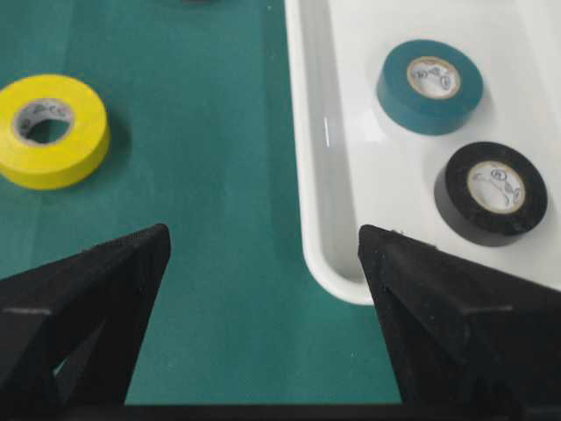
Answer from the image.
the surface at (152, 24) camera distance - 410 mm
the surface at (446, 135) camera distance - 391 mm
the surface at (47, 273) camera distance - 109 mm
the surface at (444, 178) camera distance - 352 mm
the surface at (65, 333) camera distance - 94 mm
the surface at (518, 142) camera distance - 396 mm
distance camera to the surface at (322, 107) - 390 mm
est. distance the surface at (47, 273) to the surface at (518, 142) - 362 mm
